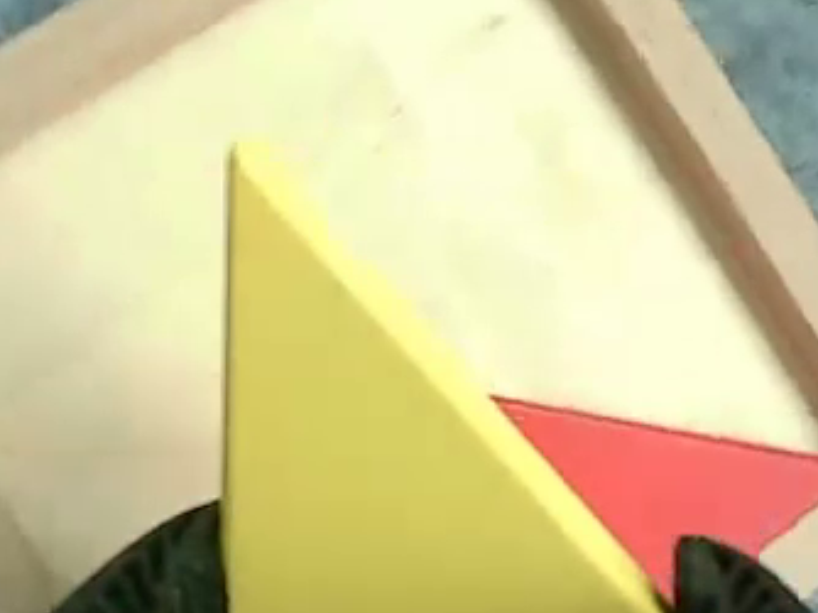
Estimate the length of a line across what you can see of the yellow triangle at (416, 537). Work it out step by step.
Actual size ≈ 3.7 cm
Edge pixels: (226, 536), (610, 540)
Apparent size = √((610 − 226)² + (540 − 536)²) = 384 px
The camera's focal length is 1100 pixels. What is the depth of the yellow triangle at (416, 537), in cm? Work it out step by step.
Depth = focal length × actual size ÷ apparent size = 1100 × 3.7 ÷ 384 = 10.6 cm
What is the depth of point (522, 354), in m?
0.155
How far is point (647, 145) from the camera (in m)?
0.160
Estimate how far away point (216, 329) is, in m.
0.146
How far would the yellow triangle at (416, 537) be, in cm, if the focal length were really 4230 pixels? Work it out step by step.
Depth = focal length × actual size ÷ apparent size = 4230 × 3.7 ÷ 384 = 40.8 cm
